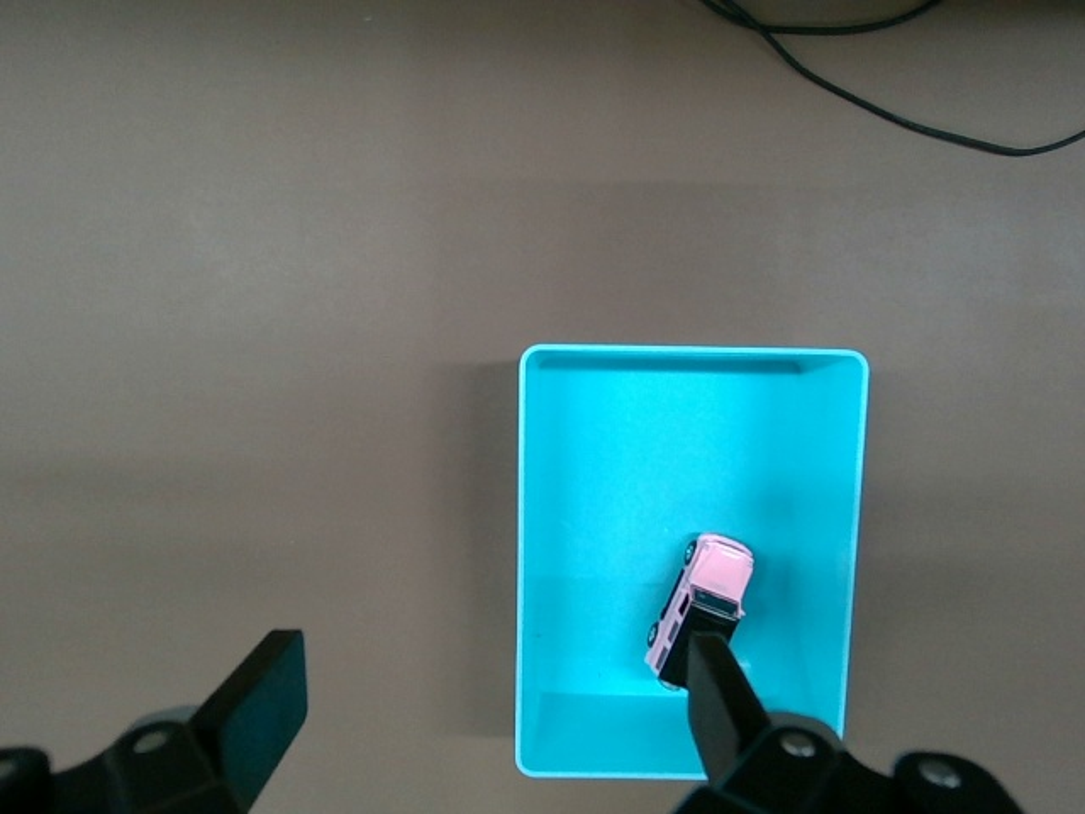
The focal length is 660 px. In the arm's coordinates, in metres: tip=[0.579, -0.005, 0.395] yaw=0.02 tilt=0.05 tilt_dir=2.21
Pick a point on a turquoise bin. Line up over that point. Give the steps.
Turquoise bin: pixel (653, 448)
Where the gripper would land: (542, 445)
Error right in the image ≈ 0.095 m
Error up in the image ≈ -0.004 m
Image right, in the arm's axes = (cos(yaw), sin(yaw)) = (cos(0.02), sin(0.02)) = (1.000, 0.020)
Image up, in the arm's axes = (-sin(yaw), cos(yaw)) = (-0.020, 1.000)
Move = error right × image right + error up × image up = 0.095 × (1.000, 0.020) + (-0.004) × (-0.020, 1.000) = (0.095, -0.002) m
New position = tip + move = (0.579, -0.005) + (0.095, -0.002) = (0.674, -0.007) m
Length of the move = √(0.095² + (-0.002)²) = 0.095 m
Lined up before moving (within 0.02 m)? 0.095 ≥ 0.02, so no
